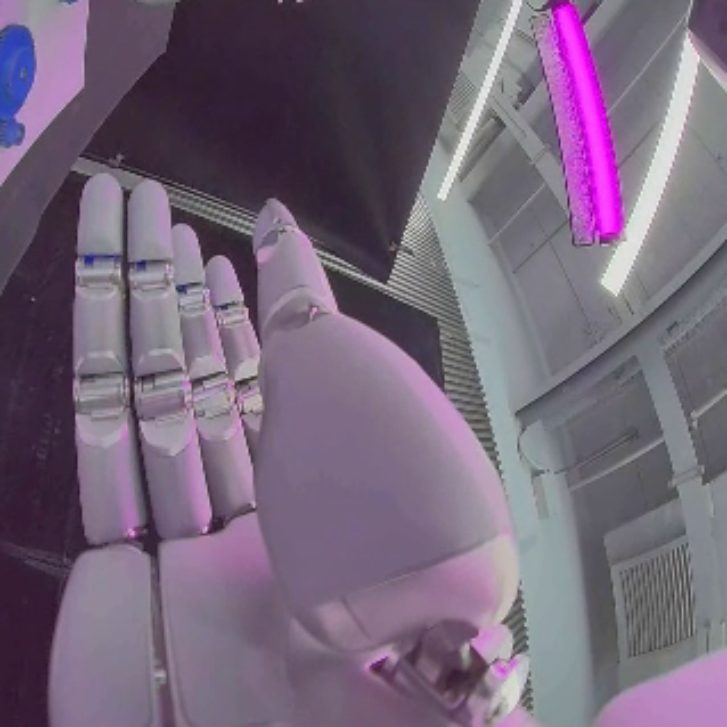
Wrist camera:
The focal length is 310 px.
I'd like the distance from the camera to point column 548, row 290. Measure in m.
Point column 548, row 290 lies at roughly 2.618m from the camera.
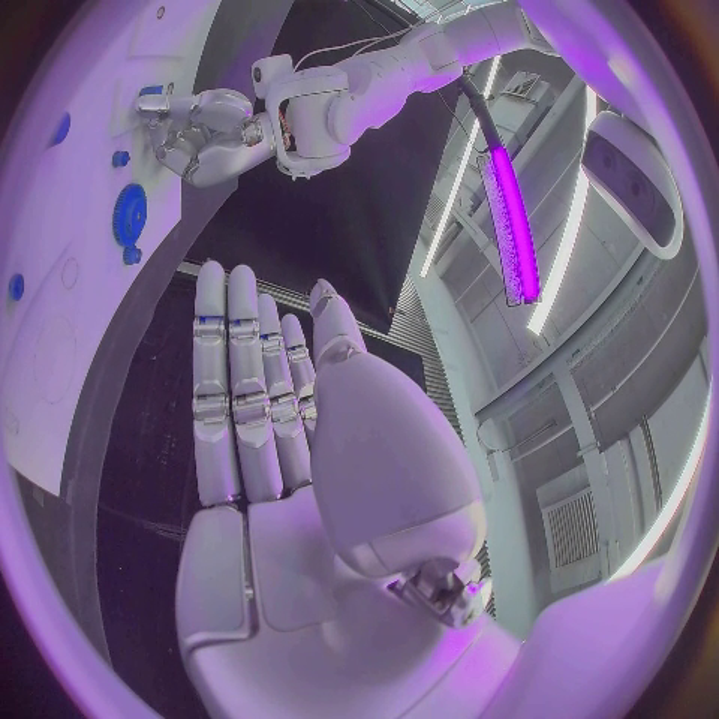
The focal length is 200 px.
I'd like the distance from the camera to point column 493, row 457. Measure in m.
Point column 493, row 457 lies at roughly 1.681m from the camera.
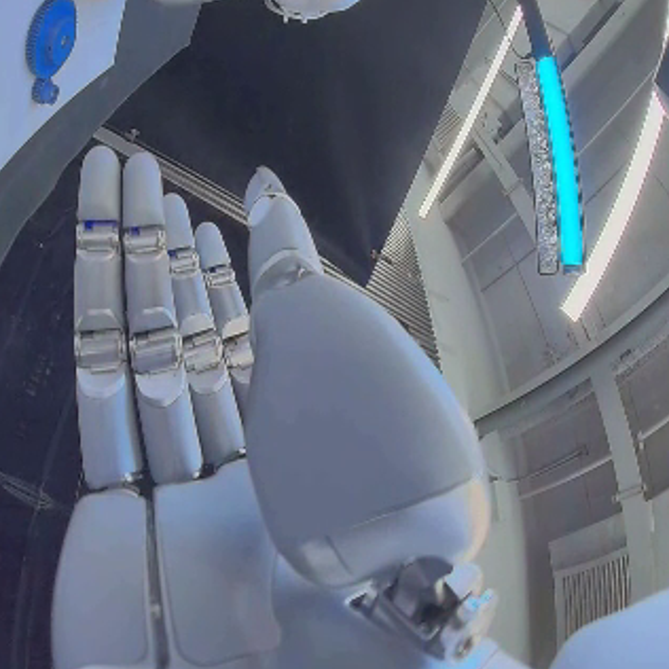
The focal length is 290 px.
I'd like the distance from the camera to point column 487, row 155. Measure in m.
Point column 487, row 155 lies at roughly 2.275m from the camera.
